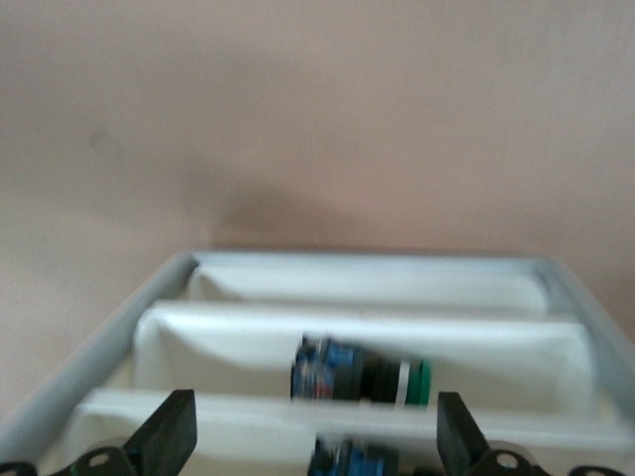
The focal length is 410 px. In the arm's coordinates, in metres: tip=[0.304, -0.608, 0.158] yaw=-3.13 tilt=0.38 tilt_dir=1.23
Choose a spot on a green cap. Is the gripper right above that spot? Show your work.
Green cap: at (415, 381)
Spot straight below the gripper: (357, 245)
Gap right in the image ≈ 0.043 m
Gap up in the image ≈ -0.028 m
Image right, in the arm's axes = (cos(yaw), sin(yaw)) = (cos(-3.13), sin(-3.13)) = (-1.000, -0.012)
Image up, in the arm's axes = (-sin(yaw), cos(yaw)) = (0.012, -1.000)
Move = gap right × image right + gap up × image up = 0.043 × (-1.000, -0.012) + (-0.028) × (0.012, -1.000) = (-0.043, 0.027) m
Target = tip + move = (0.304, -0.608) + (-0.043, 0.027) = (0.261, -0.581) m
Length of the move = √((-0.043)² + 0.027²) = 0.051 m
Lined up (within 0.02 m)? 0.051 ≥ 0.02, so no
